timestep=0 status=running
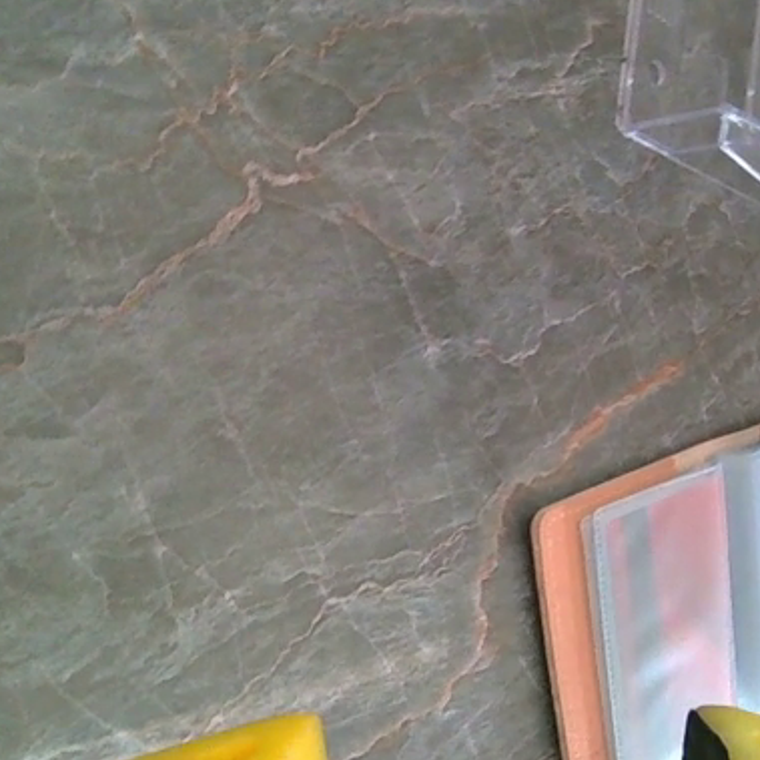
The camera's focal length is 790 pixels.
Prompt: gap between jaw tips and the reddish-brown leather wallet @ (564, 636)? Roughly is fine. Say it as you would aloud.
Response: Twelve centimetres.

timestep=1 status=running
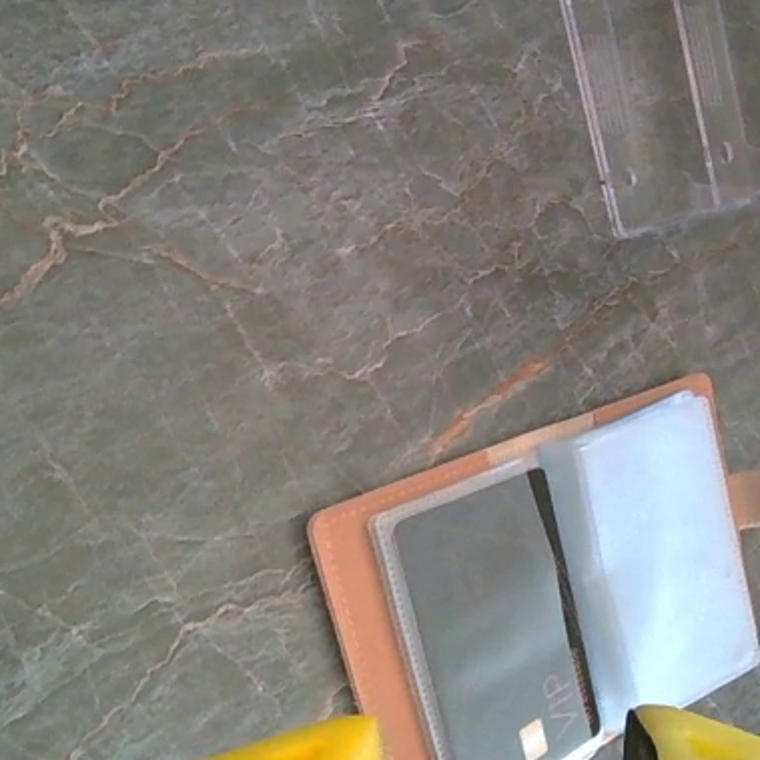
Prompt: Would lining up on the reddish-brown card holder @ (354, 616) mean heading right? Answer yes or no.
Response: No.

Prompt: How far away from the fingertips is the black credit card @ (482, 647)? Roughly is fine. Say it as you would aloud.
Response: Twelve centimetres.

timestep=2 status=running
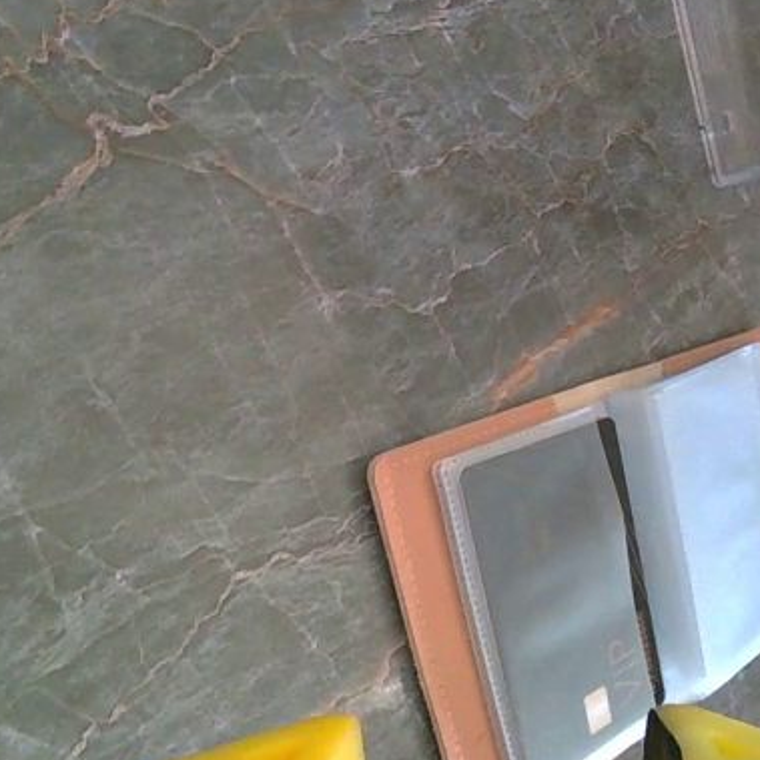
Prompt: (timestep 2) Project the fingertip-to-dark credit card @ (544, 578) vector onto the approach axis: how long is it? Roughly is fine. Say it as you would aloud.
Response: Ten centimetres.

